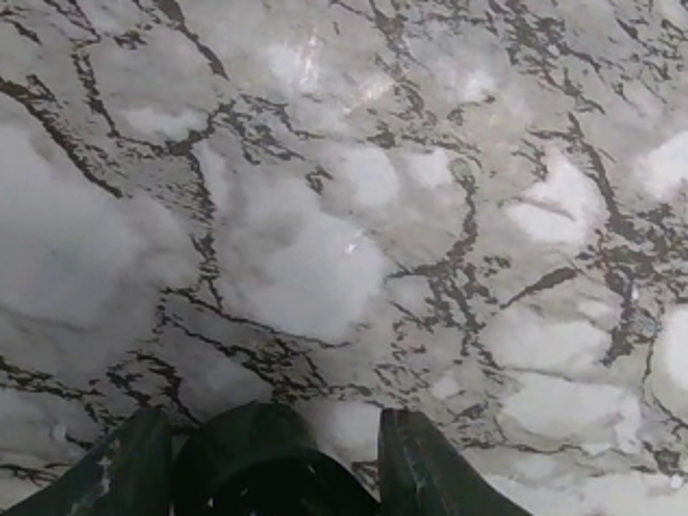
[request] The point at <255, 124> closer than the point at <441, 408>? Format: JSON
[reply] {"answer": true}
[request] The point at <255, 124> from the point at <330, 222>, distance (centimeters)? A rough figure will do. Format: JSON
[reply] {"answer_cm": 2}
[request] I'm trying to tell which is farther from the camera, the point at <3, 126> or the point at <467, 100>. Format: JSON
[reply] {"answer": "point at <467, 100>"}
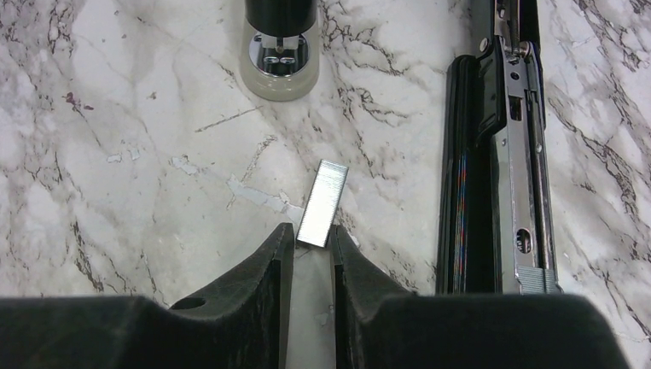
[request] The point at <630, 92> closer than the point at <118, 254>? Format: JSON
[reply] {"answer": false}
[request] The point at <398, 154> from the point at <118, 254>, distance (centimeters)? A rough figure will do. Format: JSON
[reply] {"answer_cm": 13}
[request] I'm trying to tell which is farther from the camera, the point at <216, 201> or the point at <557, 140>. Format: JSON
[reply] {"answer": "point at <557, 140>"}
